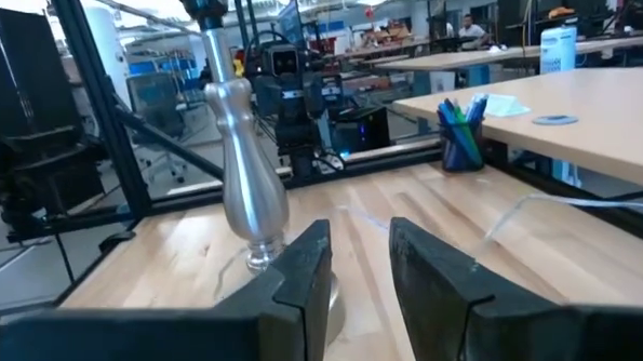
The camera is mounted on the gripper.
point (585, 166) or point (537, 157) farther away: point (537, 157)
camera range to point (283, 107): 23.1 in
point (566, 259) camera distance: 14.8 in
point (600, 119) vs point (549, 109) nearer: point (600, 119)
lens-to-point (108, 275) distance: 21.4 in
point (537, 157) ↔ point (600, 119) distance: 5.7 in
